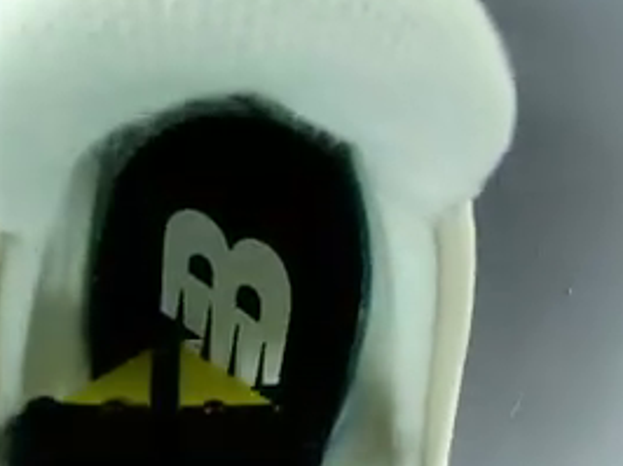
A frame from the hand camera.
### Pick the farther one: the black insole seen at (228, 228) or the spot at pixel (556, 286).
spot at pixel (556, 286)

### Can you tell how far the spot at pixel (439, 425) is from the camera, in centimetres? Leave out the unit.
8.4

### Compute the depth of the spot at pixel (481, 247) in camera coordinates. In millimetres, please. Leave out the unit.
168

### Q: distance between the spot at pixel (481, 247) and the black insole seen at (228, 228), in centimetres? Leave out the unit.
10.0

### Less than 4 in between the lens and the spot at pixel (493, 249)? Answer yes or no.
no

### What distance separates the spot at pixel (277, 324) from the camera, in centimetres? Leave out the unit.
11.2

